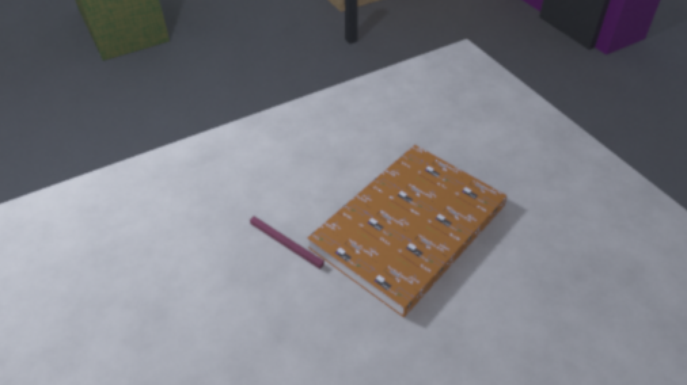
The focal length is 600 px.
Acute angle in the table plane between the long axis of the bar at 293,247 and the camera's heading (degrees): 51°
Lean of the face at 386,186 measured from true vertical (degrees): 90°
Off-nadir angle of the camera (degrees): 42°
